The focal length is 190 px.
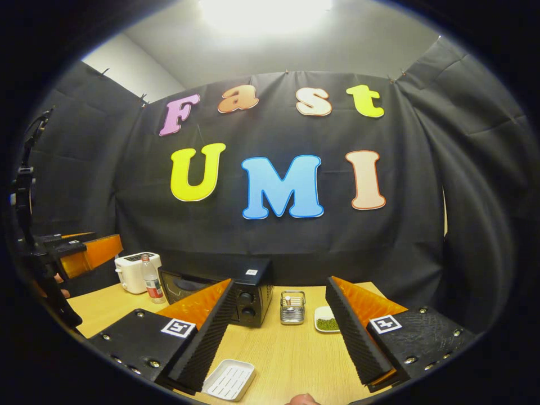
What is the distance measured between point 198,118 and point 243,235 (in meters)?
0.780

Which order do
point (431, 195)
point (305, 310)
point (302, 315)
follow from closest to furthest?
point (302, 315) < point (305, 310) < point (431, 195)

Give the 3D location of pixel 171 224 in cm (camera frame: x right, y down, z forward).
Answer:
(-51.5, 12.4, 83.6)

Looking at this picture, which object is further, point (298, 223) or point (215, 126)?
point (215, 126)

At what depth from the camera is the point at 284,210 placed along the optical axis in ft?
2.487

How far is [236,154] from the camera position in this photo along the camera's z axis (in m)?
0.823

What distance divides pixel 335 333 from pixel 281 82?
1.324 meters

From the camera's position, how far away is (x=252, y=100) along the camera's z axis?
2.812 feet

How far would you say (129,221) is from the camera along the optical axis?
85.7 cm

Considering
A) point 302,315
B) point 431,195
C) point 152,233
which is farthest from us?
point 152,233

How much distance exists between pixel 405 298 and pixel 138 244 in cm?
148.3

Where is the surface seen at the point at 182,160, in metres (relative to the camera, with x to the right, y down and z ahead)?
(-0.461, -0.251, 0.850)

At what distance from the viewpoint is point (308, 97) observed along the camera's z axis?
0.815 meters

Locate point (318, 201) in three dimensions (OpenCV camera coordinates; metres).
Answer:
(0.204, -0.004, 0.738)

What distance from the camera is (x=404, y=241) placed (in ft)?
2.075

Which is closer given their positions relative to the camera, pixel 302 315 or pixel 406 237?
pixel 302 315

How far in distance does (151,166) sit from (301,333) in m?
1.132

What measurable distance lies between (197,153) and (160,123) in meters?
0.462

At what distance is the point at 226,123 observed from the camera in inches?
33.54

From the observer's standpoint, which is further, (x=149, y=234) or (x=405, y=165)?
(x=149, y=234)

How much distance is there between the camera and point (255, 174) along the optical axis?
31.27 inches

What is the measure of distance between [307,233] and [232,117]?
2.500 feet

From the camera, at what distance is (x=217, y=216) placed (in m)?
0.808
